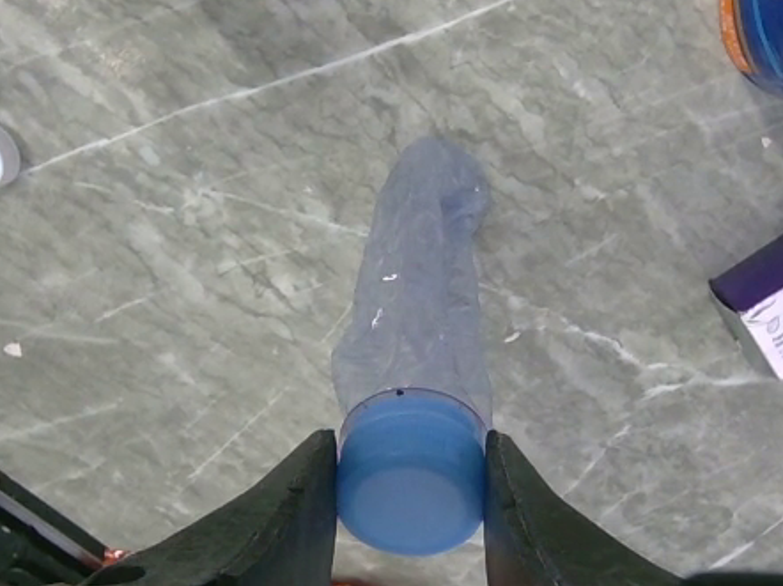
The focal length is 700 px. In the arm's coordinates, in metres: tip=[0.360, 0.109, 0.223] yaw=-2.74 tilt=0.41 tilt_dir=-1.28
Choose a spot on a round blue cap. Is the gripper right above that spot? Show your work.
Round blue cap: pixel (411, 494)
Going straight down, the gripper lands at: (409, 448)
Error right in the image ≈ 0.001 m
Error up in the image ≈ -0.001 m
Image right, in the arm's axes = (cos(yaw), sin(yaw)) = (cos(-2.74), sin(-2.74)) = (-0.920, -0.391)
Image up, in the arm's axes = (-sin(yaw), cos(yaw)) = (0.391, -0.920)
Move = error right × image right + error up × image up = 0.001 × (-0.920, -0.391) + (-0.001) × (0.391, -0.920) = (-0.001, 0.001) m
Target = tip + move = (0.360, 0.109) + (-0.001, 0.001) = (0.359, 0.110) m
Distance to move = √((-0.001)² + 0.001²) = 0.001 m
Lined up (within 0.02 m)? 0.001 < 0.02, so yes
